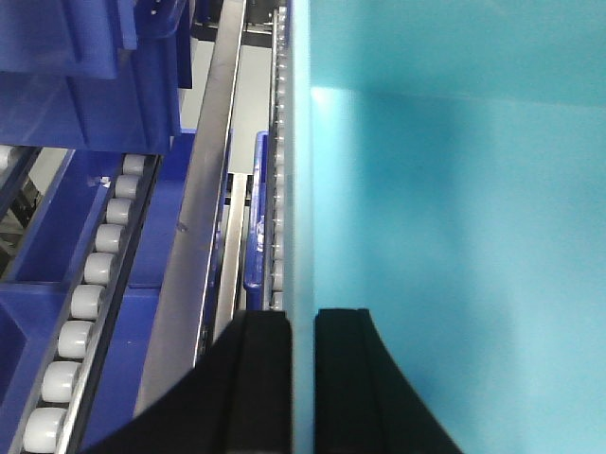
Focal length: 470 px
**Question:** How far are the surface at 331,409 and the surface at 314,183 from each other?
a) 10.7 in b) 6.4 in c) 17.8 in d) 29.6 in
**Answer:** b)

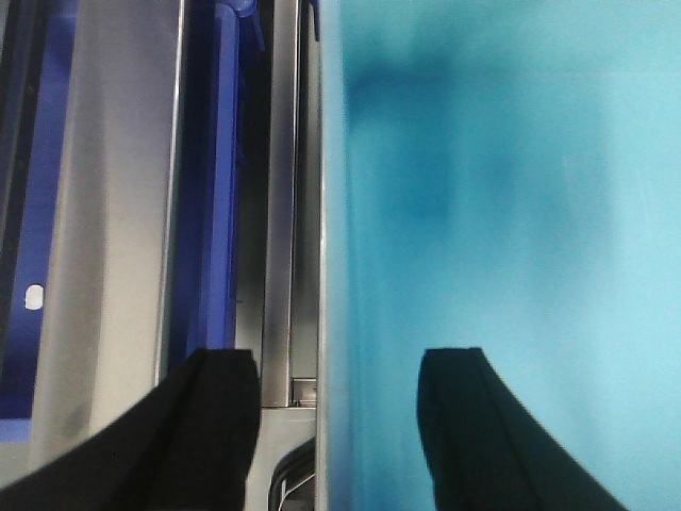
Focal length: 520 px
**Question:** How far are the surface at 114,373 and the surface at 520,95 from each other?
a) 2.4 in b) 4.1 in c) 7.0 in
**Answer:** c)

